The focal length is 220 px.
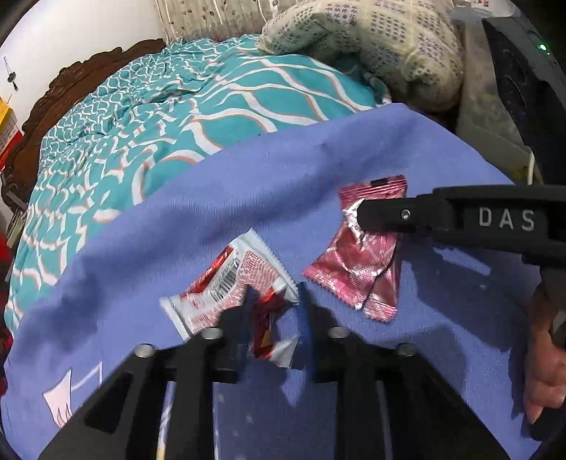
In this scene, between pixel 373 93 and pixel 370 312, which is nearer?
pixel 370 312

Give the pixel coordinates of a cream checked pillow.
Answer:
(372, 34)

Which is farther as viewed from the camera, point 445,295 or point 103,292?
point 103,292

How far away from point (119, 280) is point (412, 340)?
0.687ft

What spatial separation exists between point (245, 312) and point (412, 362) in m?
0.07

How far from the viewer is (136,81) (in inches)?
38.09

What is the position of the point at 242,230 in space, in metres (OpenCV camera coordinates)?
(-0.028, 0.000, 0.150)

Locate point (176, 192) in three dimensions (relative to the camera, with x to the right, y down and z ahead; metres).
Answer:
(-0.088, -0.032, 0.168)

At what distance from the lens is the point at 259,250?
0.14 meters

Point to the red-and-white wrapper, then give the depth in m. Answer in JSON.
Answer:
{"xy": [223, 285], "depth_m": 0.127}

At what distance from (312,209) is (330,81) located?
0.990 feet

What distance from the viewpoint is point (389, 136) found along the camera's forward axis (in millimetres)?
175

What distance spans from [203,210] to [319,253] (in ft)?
0.29

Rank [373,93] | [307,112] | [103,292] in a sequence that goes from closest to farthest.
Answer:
[103,292], [307,112], [373,93]

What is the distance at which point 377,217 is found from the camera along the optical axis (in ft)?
0.37

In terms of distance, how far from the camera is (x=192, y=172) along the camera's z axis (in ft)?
0.59

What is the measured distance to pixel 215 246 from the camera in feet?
0.49

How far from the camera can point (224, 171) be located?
0.17 m

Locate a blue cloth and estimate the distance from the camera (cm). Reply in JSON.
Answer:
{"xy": [244, 184], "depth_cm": 16.5}

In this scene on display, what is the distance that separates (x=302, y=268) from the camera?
0.13 metres

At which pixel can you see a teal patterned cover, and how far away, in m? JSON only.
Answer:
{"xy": [154, 115], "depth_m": 0.475}
